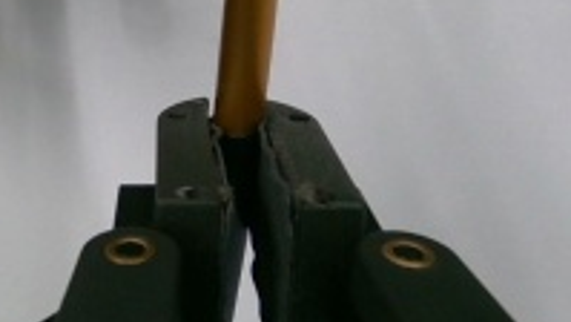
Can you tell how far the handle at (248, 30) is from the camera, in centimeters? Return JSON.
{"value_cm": 9.2}
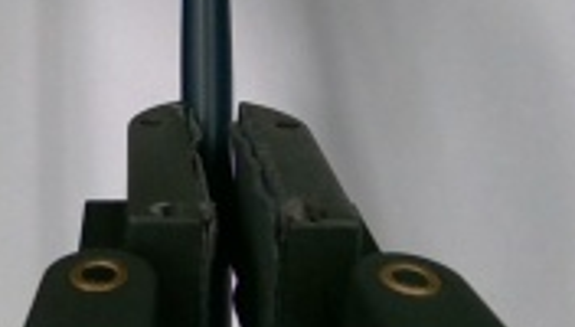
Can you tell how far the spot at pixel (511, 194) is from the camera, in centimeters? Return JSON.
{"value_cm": 21.8}
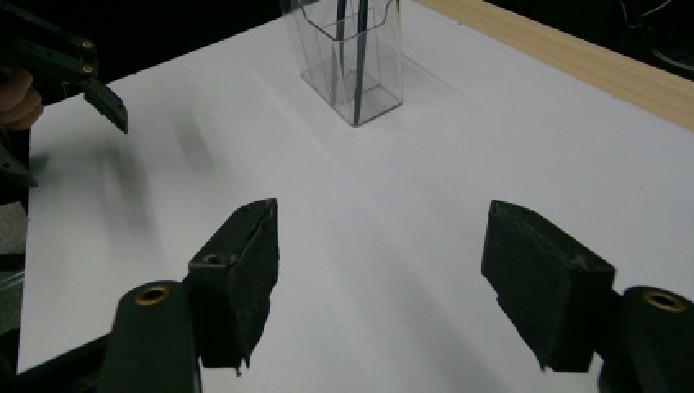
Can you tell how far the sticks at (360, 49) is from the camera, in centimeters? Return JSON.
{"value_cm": 28.5}
